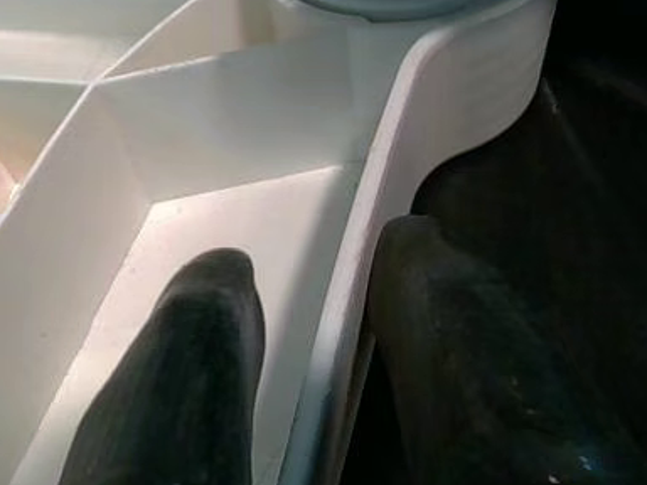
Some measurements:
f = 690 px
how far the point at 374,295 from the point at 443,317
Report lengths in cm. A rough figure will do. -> approx. 2 cm
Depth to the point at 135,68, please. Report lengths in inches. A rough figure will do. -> approx. 5 in
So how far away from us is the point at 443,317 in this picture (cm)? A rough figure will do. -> approx. 7 cm
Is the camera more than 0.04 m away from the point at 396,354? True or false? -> true
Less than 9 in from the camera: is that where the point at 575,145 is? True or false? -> true
